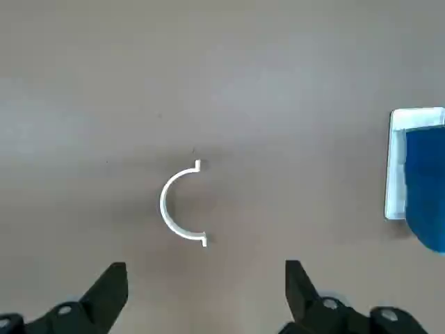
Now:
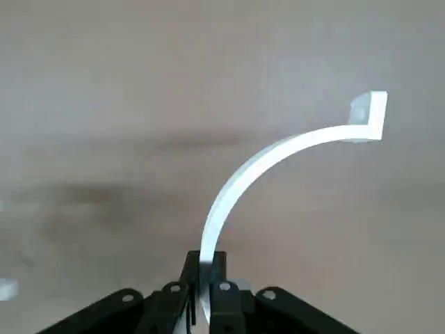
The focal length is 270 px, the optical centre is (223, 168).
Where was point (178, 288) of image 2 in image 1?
on the gripper
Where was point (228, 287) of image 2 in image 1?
on the gripper
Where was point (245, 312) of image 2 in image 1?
on the gripper
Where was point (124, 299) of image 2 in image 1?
on the gripper
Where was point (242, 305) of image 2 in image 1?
on the gripper
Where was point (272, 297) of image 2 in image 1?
on the gripper
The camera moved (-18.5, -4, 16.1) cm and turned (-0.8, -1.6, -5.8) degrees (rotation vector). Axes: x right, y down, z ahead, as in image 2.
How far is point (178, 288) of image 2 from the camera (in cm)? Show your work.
In image 1: it moves with the camera, so can't triangulate
Estimated depth ≈ 10.9 cm
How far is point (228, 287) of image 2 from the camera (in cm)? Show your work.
In image 1: it moves with the camera, so can't triangulate
Estimated depth ≈ 10.7 cm
